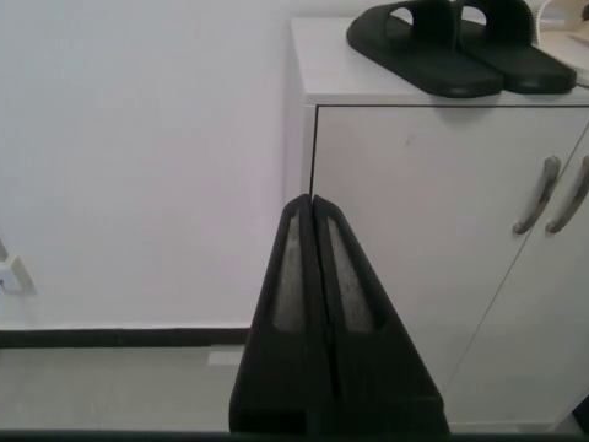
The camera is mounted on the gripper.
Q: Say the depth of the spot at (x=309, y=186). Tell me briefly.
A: The depth is 0.342m.
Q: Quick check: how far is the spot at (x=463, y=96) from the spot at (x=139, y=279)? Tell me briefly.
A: It's about 0.671m.
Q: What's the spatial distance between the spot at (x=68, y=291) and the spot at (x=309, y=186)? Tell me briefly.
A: Looks like 0.663m.
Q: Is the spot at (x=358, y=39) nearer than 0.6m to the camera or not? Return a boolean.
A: true
